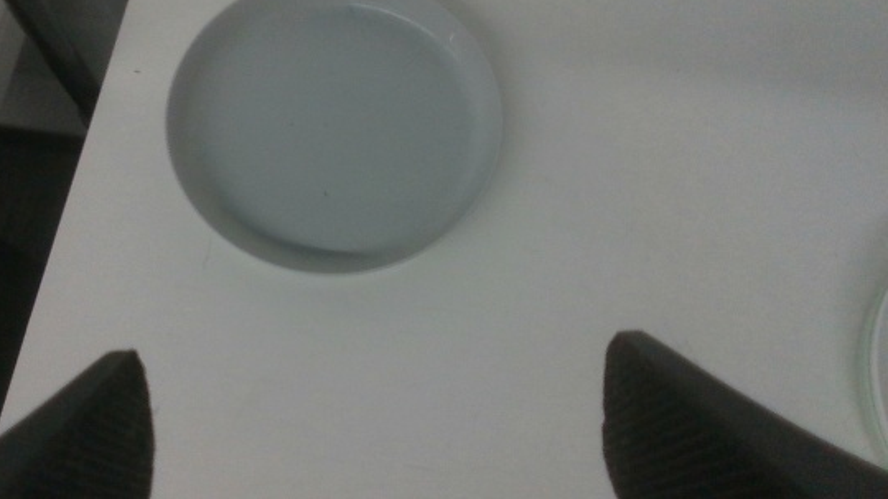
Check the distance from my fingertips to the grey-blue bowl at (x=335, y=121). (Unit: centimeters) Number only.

31.2

